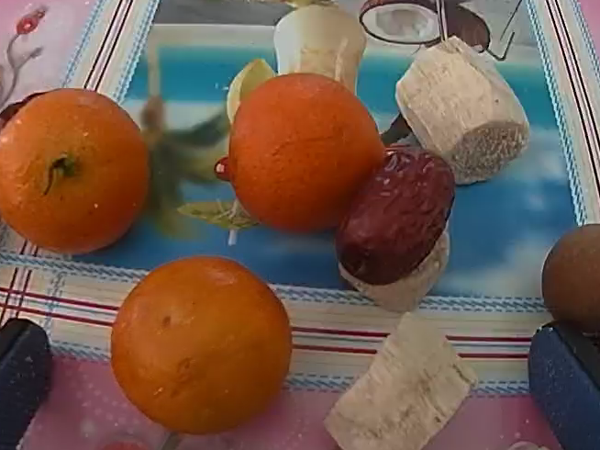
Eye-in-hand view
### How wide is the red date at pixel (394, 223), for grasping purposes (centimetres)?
About 1.8 cm.

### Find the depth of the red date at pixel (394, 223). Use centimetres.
About 10.0 cm.

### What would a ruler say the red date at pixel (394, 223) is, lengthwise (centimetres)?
About 2.8 cm.

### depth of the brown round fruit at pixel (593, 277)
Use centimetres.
About 10.3 cm.

